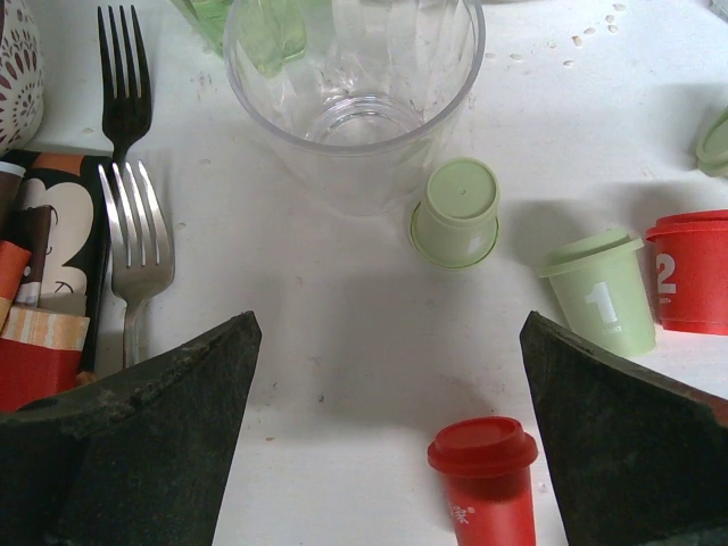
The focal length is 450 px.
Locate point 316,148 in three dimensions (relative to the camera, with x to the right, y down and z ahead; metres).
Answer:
(-0.014, -0.036, 0.126)

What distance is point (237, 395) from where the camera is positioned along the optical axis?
0.122 meters

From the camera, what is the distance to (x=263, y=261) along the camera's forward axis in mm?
188

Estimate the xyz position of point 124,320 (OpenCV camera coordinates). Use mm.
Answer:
(-98, 19, 181)

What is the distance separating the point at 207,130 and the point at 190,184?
0.028m

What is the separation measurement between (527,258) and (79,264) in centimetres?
18.1

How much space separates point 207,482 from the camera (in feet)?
0.338

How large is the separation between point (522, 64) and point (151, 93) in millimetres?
175

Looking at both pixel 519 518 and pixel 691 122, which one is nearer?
pixel 519 518

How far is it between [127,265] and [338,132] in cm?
10.6

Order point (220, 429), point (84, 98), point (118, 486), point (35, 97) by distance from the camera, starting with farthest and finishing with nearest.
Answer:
point (84, 98) > point (35, 97) > point (220, 429) > point (118, 486)

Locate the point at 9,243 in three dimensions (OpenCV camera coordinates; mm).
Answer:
(-138, -12, 171)

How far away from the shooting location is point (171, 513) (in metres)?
0.086

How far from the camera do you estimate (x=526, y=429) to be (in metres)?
0.163

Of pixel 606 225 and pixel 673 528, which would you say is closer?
pixel 673 528

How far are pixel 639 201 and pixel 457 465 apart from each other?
0.131 meters

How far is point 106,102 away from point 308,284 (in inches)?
5.23

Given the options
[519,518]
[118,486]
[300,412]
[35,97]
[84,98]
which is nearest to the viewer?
[118,486]

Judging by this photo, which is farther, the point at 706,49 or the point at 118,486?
the point at 706,49

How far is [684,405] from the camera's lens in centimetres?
7.2

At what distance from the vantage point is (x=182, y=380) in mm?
92

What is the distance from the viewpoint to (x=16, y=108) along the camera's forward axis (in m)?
0.182

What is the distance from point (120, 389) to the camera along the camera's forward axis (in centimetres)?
8.1
